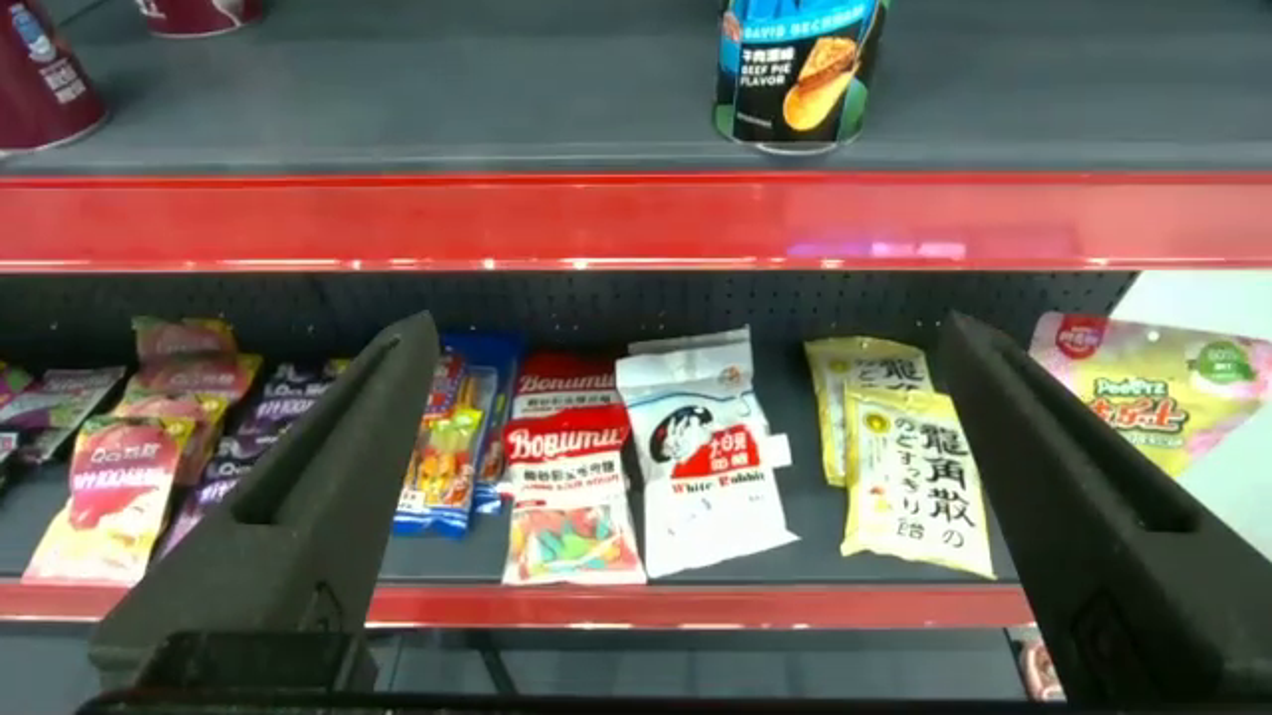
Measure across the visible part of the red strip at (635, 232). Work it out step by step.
True span ≈ 3.8 cm
Opposite edges: (635, 176), (636, 269)
Apparent span = sqrt((636 - 635)^2 + (269 - 176)^2) = 93 px
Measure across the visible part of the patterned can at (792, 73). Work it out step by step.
True span ≈ 6.1 cm
Opposite edges: (719, 66), (871, 81)
Apparent span = sqrt((871 - 719)^2 + (81 - 66)^2) = 153 px
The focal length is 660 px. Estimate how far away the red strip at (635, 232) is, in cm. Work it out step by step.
Depth = focal length * true span / apparent span = 660 * 3.8 / 93 = 27.0 cm
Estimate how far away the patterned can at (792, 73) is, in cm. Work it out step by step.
Depth = focal length * true span / apparent span = 660 * 6.1 / 153 = 26.3 cm
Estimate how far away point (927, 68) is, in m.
0.331
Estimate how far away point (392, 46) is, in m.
0.370
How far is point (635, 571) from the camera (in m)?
0.586
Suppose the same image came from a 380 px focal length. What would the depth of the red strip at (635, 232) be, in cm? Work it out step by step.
Depth = focal length * true span / apparent span = 380 * 3.8 / 93 = 15.5 cm
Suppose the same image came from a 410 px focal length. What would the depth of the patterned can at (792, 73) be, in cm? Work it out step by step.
Depth = focal length * true span / apparent span = 410 * 6.1 / 153 = 16.3 cm
